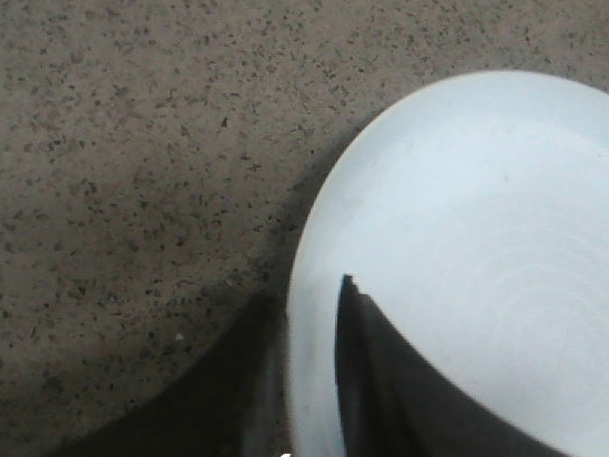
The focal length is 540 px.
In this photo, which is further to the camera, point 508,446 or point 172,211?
point 172,211

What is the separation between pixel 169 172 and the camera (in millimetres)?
167

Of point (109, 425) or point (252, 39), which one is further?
point (252, 39)

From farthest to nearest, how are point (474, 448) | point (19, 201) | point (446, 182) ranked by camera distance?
1. point (446, 182)
2. point (19, 201)
3. point (474, 448)

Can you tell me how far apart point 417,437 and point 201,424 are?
2.8cm

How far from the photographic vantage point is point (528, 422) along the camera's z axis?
0.539 feet

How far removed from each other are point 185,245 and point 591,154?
0.482ft

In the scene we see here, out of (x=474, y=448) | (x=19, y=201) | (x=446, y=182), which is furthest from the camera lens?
(x=446, y=182)

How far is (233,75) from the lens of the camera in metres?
0.18

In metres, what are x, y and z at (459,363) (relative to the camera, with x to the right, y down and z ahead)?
(0.047, 0.040, 0.165)

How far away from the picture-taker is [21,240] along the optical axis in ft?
0.50

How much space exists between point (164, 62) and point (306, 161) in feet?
0.19

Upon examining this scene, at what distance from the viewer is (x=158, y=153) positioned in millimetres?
168

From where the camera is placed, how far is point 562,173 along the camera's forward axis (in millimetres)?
193

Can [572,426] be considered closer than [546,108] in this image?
Yes

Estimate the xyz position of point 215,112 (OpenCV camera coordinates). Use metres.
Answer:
(-0.029, -0.038, 0.177)

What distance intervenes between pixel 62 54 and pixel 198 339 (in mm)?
98

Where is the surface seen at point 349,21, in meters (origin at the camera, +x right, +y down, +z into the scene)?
(0.017, -0.077, 0.200)

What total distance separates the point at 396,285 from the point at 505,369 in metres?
0.04

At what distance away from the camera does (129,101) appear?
171 mm

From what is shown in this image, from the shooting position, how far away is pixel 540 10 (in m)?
0.22

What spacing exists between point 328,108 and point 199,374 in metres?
0.12

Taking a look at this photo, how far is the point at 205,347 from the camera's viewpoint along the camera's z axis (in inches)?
6.07
